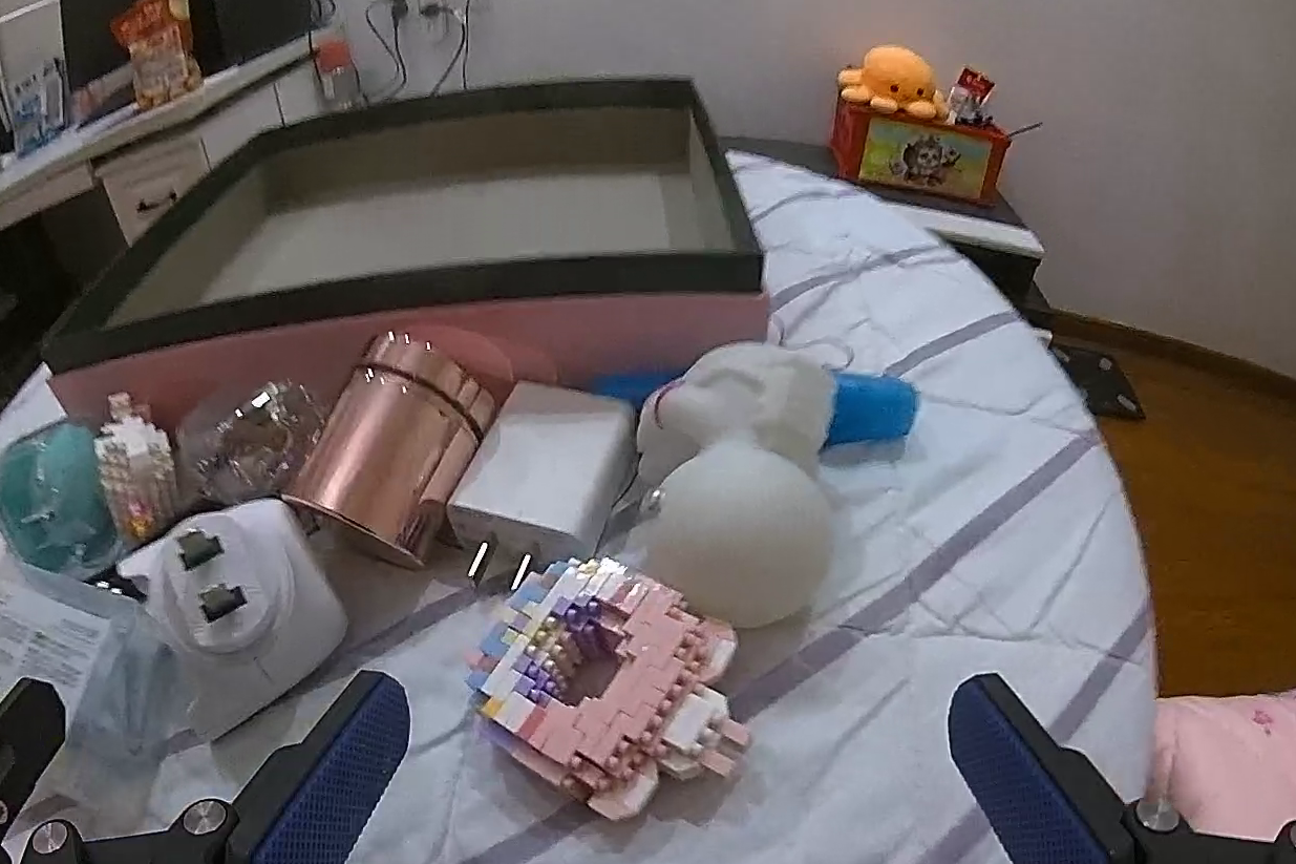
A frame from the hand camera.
width (the white charger): 4 cm
depth reading for the blue cylinder: 20 cm
farther one between the white plug adapter and the white charger: the white charger
farther from camera (the pink brick model vs the copper can): the copper can
